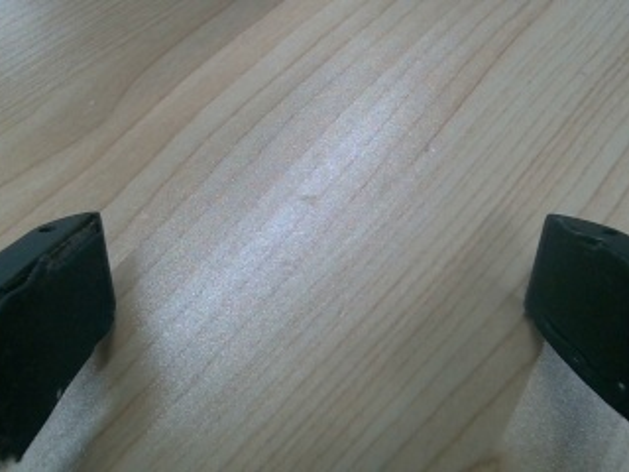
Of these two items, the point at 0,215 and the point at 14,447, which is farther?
the point at 0,215

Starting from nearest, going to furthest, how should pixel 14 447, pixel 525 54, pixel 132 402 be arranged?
pixel 14 447 < pixel 132 402 < pixel 525 54

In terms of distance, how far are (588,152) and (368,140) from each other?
0.062m

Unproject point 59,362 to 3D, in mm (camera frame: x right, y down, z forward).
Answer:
(-43, 22, 70)

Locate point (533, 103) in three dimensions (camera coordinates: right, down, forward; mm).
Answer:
(64, -39, 128)

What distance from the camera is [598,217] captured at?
4.52 inches

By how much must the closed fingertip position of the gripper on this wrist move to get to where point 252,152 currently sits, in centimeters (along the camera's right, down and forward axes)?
(-2.1, -2.9, 0.1)

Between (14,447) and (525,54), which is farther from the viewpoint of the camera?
(525,54)

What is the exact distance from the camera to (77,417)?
0.087 metres

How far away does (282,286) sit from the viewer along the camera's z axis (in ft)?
0.331

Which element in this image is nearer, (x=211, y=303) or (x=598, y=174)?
(x=211, y=303)

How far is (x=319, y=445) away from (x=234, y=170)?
0.226ft

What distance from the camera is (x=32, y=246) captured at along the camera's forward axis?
69mm

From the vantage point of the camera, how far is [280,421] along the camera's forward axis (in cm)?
9.0

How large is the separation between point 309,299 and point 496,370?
45 millimetres

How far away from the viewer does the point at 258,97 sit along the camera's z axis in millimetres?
122

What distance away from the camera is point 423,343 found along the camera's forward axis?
9.8cm

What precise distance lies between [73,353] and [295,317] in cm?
4.6

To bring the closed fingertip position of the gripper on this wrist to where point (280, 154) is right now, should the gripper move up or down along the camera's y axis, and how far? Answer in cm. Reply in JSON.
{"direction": "up", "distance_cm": 2.8}

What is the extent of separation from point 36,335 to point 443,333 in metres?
0.082

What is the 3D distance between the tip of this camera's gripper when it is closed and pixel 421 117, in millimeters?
49

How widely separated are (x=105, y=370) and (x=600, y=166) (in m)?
0.138

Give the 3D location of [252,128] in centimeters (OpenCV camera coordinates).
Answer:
(-1.7, -3.0, 11.7)

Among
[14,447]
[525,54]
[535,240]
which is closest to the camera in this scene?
[14,447]

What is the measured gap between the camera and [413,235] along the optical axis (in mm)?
109

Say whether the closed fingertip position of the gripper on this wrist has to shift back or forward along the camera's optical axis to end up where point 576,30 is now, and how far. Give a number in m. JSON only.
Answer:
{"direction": "forward", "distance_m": 0.028}

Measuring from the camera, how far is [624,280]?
70mm
